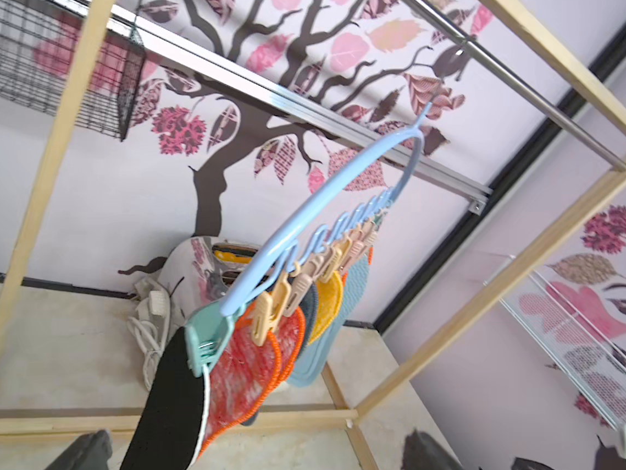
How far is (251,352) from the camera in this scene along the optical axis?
0.32 m

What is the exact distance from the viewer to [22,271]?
252 millimetres

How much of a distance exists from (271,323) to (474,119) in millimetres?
695

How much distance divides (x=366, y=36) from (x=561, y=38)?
409 millimetres

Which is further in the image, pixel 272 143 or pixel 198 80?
pixel 272 143

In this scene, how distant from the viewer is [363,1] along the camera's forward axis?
57.1 centimetres

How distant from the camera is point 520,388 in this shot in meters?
0.85

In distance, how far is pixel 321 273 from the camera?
0.42m

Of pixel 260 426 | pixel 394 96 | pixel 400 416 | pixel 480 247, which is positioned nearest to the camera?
pixel 260 426

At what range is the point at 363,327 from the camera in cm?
107.2

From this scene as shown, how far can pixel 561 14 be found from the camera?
0.74 metres

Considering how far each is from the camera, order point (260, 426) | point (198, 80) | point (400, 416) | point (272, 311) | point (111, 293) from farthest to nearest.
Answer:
point (400, 416) > point (111, 293) > point (260, 426) > point (198, 80) > point (272, 311)

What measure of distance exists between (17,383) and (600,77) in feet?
3.72

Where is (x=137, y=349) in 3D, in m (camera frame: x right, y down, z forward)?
(-0.291, 0.176, 0.562)

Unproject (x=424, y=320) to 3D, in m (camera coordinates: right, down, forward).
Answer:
(0.287, 0.216, 1.055)

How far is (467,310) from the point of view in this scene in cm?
62.1

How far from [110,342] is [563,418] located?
0.85 meters

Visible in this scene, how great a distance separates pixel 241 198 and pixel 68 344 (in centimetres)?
36.6

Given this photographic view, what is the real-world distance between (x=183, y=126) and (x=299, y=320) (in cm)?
36.1

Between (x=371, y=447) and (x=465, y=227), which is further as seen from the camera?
(x=465, y=227)

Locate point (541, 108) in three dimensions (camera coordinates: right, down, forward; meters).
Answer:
(0.218, -0.116, 0.412)

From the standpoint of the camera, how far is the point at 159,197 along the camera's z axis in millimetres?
596

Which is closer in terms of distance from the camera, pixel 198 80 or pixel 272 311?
pixel 272 311
